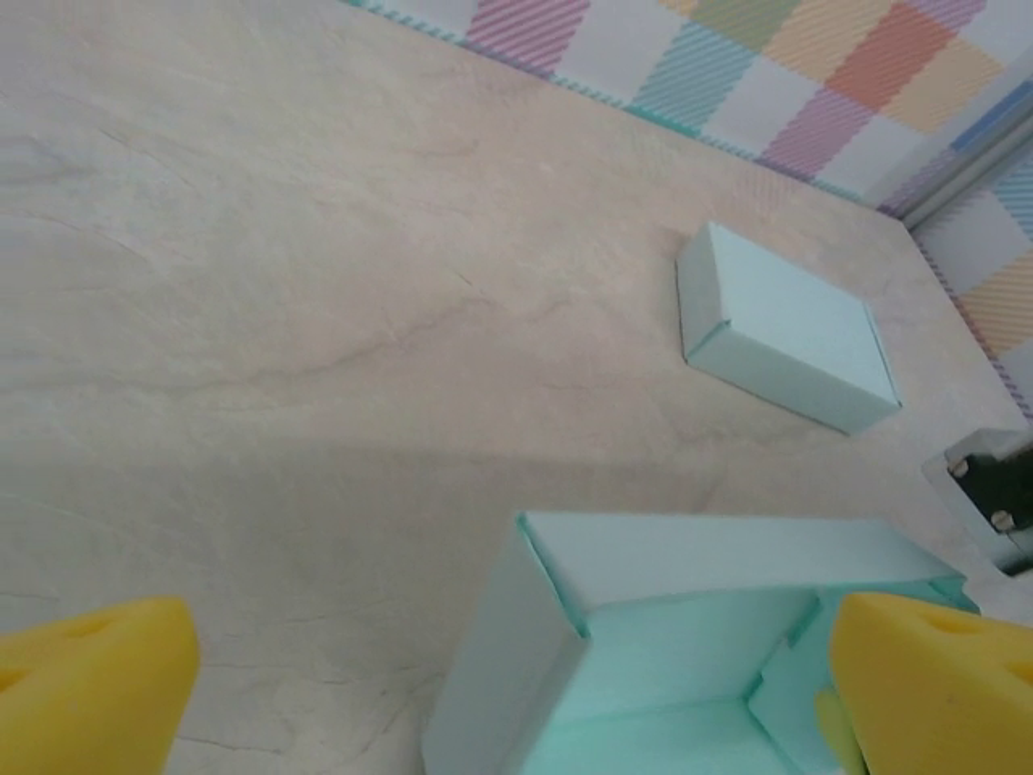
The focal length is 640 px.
**Question:** At which pixel can you see a closed box, and how far away, in centimeters?
**Answer:** (786, 328), 41.4 cm

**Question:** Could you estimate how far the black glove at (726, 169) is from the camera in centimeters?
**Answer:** black glove not found

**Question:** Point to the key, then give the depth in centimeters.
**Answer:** not in view

